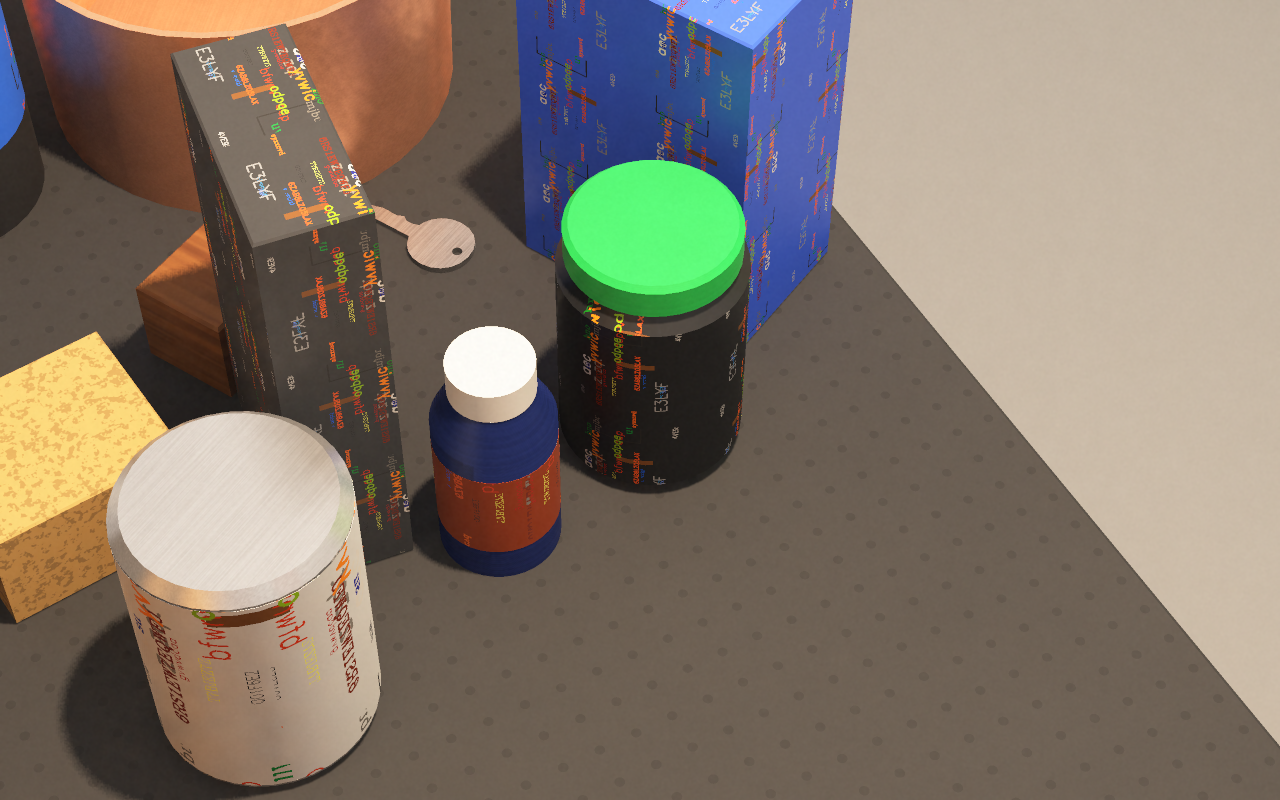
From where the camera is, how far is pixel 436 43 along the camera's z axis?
935 millimetres

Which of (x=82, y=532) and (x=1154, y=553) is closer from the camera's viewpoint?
(x=82, y=532)

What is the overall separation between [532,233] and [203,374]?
0.137 meters

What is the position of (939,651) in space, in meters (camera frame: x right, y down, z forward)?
(0.102, 0.085, 0.803)

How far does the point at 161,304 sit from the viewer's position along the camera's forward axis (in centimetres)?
85.1

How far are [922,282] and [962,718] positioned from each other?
1.089 meters

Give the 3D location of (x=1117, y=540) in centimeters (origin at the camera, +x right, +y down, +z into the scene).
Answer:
(34.3, 10.1, 169.7)

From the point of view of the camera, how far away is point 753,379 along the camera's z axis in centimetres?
87.8

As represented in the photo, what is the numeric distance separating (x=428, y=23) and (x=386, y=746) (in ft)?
0.970

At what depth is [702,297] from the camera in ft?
2.533

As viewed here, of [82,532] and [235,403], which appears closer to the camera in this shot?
[82,532]

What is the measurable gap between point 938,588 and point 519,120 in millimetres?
275

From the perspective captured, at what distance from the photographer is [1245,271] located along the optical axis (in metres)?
1.861

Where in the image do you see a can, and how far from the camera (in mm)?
[248, 595], 685 mm

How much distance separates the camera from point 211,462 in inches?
28.09

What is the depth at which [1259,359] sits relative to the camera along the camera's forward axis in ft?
5.920

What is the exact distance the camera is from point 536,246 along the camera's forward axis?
91.4 cm

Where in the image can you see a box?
(296, 263)

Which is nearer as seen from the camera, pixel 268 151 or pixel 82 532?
pixel 268 151
